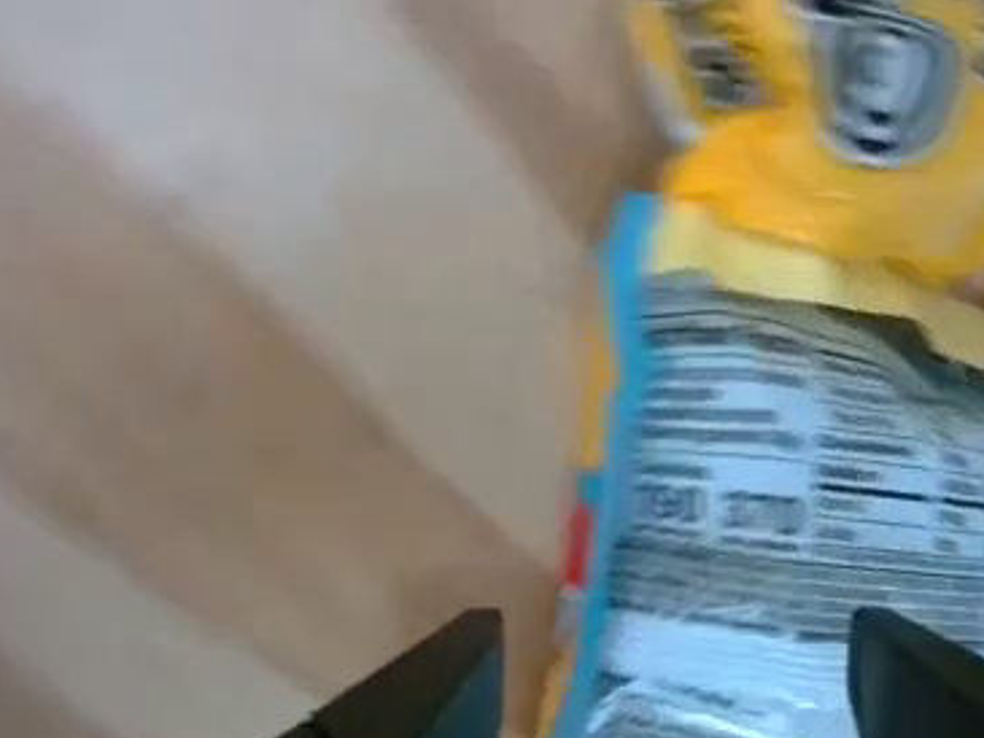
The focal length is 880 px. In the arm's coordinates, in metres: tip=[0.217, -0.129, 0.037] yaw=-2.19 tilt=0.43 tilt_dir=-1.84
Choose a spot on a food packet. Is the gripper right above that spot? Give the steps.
Food packet: at (828, 478)
Where the gripper would land: (622, 595)
Gap right in the image ≈ 0.029 m
Gap up in the image ≈ 0.016 m
Image right, in the arm's axes = (cos(yaw), sin(yaw)) = (cos(-2.19), sin(-2.19)) = (-0.580, -0.814)
Image up, in the arm's axes = (-sin(yaw), cos(yaw)) = (0.814, -0.580)
Move = gap right × image right + gap up × image up = 0.029 × (-0.580, -0.814) + 0.016 × (0.814, -0.580) = (-0.004, -0.033) m
New position = tip + move = (0.217, -0.129) + (-0.004, -0.033) = (0.213, -0.162) m
Distance to move = √((-0.004)² + (-0.033)²) = 0.033 m
Lined up (within 0.02 m)? 0.033 ≥ 0.02, so no
